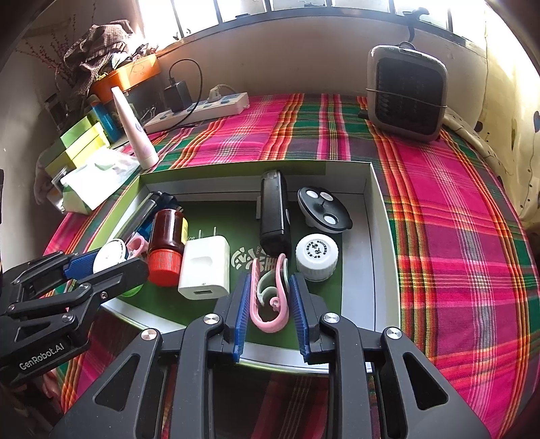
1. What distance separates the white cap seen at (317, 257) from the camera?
4.8 inches
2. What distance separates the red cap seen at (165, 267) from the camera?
5.1 inches
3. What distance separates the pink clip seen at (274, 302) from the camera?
4.5 inches
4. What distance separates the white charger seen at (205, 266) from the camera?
5.1 inches
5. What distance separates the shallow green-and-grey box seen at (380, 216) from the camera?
4.9 inches
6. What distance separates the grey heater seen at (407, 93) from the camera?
7.2 inches
